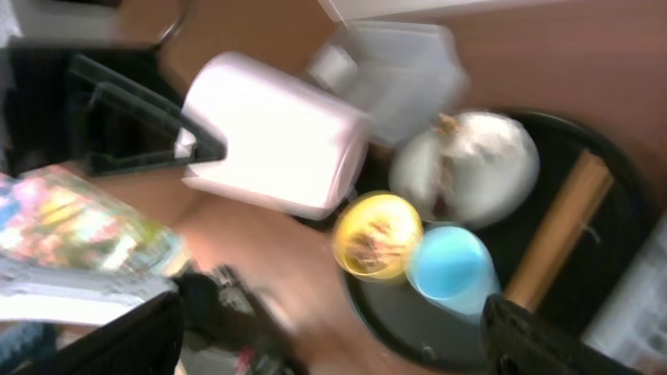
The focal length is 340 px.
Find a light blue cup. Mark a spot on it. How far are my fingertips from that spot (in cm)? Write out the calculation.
Where the fingertips would meet: at (329, 310), depth ≈ 9.5 cm
Light blue cup: at (452, 277), depth ≈ 33.0 cm
Ahead = object depth − fingertip depth = 33.0 − 9.5 = 23.5 cm
Right of the fingertips ≈ 12.0 cm
Down from the fingertips ≈ 5.4 cm
Straight-line distance = √(ahead² + right² + down²) = √(23.5² + 12.0² + 5.4²) = 26.9 cm
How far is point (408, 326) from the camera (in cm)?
40.8
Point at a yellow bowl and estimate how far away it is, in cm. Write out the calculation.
Location: (378, 204)
Edges: (358, 277), (394, 195)
Size in pixels = √((394 − 358)² + (277 − 195)²) = 90 px
True size ≈ 12.4 cm
Distance from the camera = focal length × true size / size in pixels = 340 × 12.4 / 90 = 46.8 cm
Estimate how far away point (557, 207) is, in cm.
38.1
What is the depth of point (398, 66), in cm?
72.6
